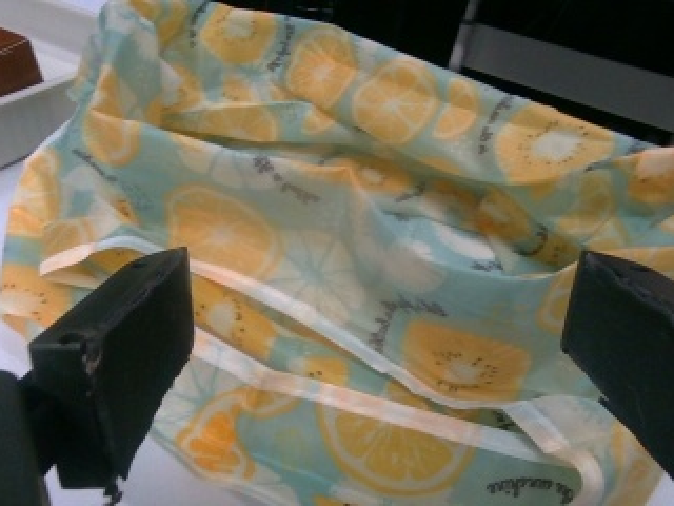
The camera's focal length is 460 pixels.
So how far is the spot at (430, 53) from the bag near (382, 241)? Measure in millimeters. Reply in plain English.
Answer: The spot at (430, 53) and the bag near (382, 241) are 1810 mm apart.
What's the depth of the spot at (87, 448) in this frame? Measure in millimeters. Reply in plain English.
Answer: The photo places the spot at (87, 448) at a depth of 63 mm.
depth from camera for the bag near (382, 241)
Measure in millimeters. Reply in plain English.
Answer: From the viewpoint of this photo, the bag near (382, 241) is 139 mm away.
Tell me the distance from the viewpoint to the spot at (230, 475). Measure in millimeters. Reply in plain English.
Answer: The z-distance from the camera to the spot at (230, 475) is 139 mm.
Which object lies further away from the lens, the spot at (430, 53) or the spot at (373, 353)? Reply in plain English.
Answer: Between the spot at (430, 53) and the spot at (373, 353), the greater distance from the camera belongs to the spot at (430, 53).
